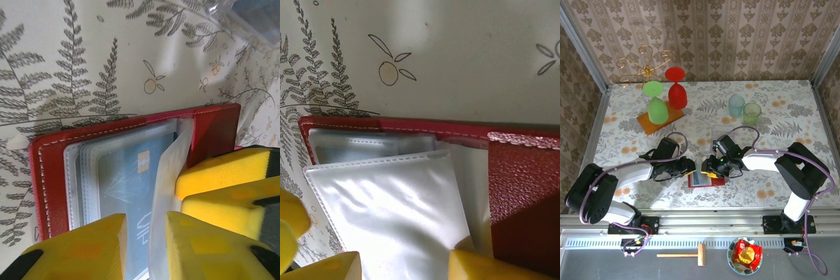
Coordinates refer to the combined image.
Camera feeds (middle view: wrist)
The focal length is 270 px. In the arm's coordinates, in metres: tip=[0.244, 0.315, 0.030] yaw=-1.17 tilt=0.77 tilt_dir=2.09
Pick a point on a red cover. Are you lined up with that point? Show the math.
Red cover: pixel (549, 203)
Spot straight below the gripper: (421, 248)
Error right in the image ~ 0.034 m
Error up in the image ~ 0.038 m
Image right, in the arm's axes = (cos(yaw), sin(yaw)) = (cos(-1.17), sin(-1.17)) = (0.390, -0.921)
Image up, in the arm's axes = (-sin(yaw), cos(yaw)) = (0.921, 0.390)
Move = error right * image right + error up * image up = 0.034 * (0.390, -0.921) + 0.038 * (0.921, 0.390) = (0.048, -0.016) m
Goal = tip + move = (0.244, 0.315) + (0.048, -0.016) = (0.292, 0.299) m
Distance to move = sqrt(0.048**2 + (-0.016)**2) = 0.051 m
Lined up (within 0.02 m)? 0.051 >= 0.02, so no
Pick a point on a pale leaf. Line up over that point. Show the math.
Pale leaf: pixel (400, 231)
Spot straight below the gripper: (421, 248)
Error right in the image ~ -0.009 m
Error up in the image ~ 0.004 m
Image right, in the arm's axes = (cos(yaw), sin(yaw)) = (cos(-1.17), sin(-1.17)) = (0.390, -0.921)
Image up, in the arm's axes = (-sin(yaw), cos(yaw)) = (0.921, 0.390)
Move = error right * image right + error up * image up = -0.009 * (0.390, -0.921) + 0.004 * (0.921, 0.390) = (0.000, 0.010) m
Goal = tip + move = (0.244, 0.315) + (0.000, 0.010) = (0.244, 0.325) m
Distance to move = sqrt(0.000**2 + 0.010**2) = 0.010 m
Lined up before the move (within 0.02 m)? 0.010 < 0.02, so yes
